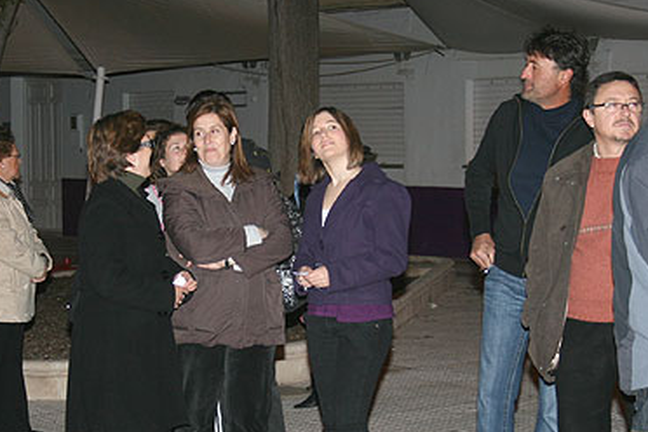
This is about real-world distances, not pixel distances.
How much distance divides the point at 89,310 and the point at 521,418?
4352mm

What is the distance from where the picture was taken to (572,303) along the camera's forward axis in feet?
19.6

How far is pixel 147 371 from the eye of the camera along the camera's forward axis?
21.1ft

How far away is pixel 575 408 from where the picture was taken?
19.7ft

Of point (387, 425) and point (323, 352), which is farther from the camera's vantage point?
point (387, 425)

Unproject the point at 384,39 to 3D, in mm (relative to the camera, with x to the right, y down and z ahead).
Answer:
(743, -2188, 18970)

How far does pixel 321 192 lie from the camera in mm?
6916

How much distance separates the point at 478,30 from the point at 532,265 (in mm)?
12176

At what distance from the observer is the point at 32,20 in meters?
16.8

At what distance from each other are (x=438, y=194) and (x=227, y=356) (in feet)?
55.7

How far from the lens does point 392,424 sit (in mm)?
9892

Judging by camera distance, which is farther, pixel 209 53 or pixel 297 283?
pixel 209 53

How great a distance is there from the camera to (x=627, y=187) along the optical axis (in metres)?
5.15

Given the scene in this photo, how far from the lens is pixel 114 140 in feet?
21.4

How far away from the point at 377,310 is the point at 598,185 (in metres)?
1.17

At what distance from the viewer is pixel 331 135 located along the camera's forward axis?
6.75m

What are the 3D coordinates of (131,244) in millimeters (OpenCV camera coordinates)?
(-813, 121, 6409)

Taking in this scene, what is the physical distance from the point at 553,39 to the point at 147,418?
2.37 metres

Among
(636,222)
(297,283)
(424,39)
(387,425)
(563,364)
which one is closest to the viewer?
(636,222)

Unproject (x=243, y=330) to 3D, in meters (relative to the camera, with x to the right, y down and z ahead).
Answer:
(-0.37, 0.52, 6.96)

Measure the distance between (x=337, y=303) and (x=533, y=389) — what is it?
4.76 metres

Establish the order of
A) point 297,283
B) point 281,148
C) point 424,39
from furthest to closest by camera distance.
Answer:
point 424,39 → point 281,148 → point 297,283
